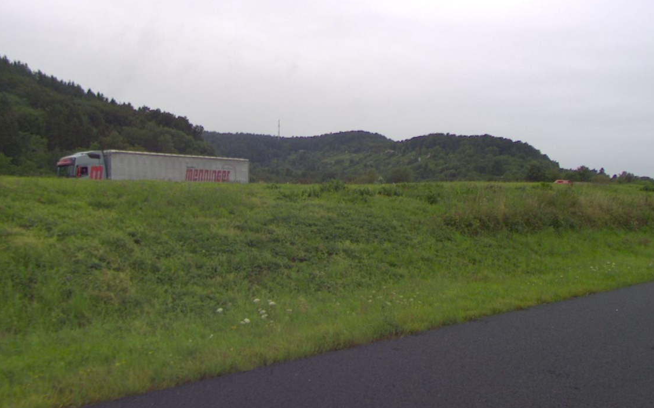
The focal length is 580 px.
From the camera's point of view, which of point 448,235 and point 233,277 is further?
point 448,235

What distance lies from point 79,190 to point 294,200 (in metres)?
6.36

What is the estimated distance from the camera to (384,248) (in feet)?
46.5

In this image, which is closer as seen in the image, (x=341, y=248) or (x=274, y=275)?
(x=274, y=275)

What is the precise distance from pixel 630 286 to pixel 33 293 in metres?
11.3

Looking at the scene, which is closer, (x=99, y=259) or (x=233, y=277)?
(x=99, y=259)

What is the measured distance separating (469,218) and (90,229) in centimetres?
1174

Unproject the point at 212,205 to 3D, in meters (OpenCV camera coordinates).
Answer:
(-3.00, 0.04, 15.00)

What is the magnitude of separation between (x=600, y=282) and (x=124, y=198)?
1086 cm

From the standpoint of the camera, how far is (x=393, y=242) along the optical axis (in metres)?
14.7

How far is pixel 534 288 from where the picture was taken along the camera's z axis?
11.4m

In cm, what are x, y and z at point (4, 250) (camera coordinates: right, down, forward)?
(-514, 71, 877)

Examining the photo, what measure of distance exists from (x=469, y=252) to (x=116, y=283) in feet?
33.1

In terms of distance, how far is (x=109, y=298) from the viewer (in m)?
8.11

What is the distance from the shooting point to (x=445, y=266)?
14.3 m

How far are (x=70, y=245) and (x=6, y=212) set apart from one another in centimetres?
256

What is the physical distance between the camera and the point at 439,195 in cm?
2218

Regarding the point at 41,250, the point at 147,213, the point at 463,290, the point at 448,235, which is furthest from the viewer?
the point at 448,235

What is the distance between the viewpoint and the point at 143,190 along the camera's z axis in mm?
15528

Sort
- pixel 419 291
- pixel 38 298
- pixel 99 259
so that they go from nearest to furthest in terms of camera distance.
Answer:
1. pixel 38 298
2. pixel 99 259
3. pixel 419 291

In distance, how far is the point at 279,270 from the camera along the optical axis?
11.2 m

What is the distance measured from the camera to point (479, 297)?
1016 centimetres

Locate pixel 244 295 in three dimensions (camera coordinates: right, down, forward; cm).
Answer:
(-135, 144, 942)
